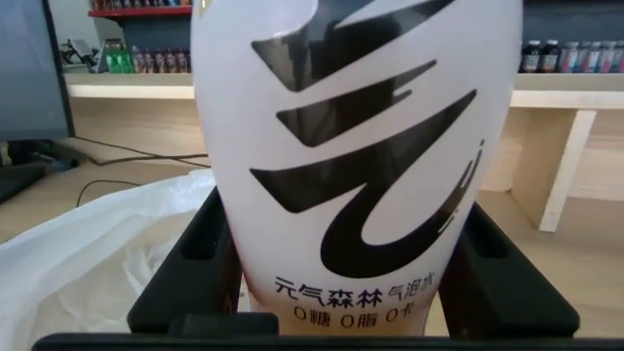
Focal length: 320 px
**Question:** How far does the bag at (97, 263) lie from the point of view of this shot? Answer in a sentence. Answer absent if you can't see it.
**Answer:** I'd say 34.0 centimetres.

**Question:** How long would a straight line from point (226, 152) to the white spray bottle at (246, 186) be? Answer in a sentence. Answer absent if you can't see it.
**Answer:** absent

**Question:** Is it more than 5.4 centimetres from the camera to point (293, 310)? True or false?
**Answer:** True

**Question:** Say which is nearer to the lens: point (194, 235) or the bottle at (355, 166). Tell me briefly. Answer absent if you can't see it.
**Answer:** The bottle at (355, 166), by the look of it.

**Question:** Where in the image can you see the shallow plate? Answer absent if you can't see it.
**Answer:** absent

